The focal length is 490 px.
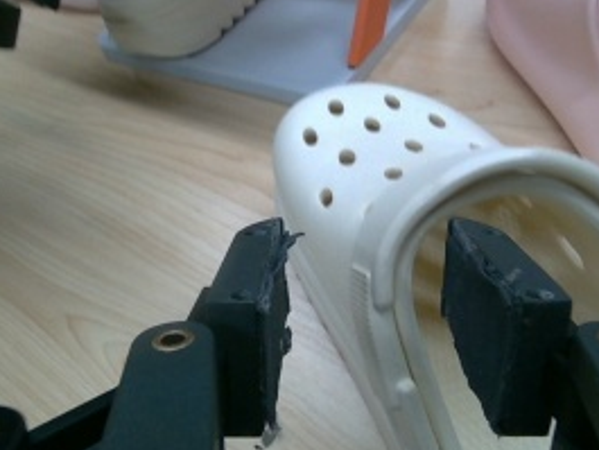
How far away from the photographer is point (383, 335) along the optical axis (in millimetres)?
126

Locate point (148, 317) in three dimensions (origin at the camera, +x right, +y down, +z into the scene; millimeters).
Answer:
(-75, 46, 249)

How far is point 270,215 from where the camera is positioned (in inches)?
10.68

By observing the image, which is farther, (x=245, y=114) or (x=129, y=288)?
(x=245, y=114)

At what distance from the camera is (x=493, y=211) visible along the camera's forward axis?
175 mm

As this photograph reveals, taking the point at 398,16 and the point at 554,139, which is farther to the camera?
the point at 398,16

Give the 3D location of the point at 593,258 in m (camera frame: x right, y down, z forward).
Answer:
(0.094, 0.011, 0.152)

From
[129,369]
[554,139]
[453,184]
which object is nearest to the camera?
[129,369]

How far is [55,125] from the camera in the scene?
0.375 metres

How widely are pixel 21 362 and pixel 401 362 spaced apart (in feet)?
0.687

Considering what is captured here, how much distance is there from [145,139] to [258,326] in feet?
0.959

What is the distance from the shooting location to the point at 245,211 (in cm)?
27.8

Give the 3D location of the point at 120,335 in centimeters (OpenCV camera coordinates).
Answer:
(-8.7, 5.5, 24.6)

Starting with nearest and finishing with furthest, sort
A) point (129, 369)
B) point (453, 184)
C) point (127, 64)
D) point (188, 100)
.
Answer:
1. point (129, 369)
2. point (453, 184)
3. point (188, 100)
4. point (127, 64)

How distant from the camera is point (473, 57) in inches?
12.34

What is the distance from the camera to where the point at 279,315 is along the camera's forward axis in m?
0.087

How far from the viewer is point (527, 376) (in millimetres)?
72

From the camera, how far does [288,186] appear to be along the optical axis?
200 millimetres

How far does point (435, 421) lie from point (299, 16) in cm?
32.4

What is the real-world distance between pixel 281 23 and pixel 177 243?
0.196 m

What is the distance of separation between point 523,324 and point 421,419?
6.4cm

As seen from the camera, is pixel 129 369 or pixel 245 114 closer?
pixel 129 369

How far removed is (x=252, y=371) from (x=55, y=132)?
352 mm
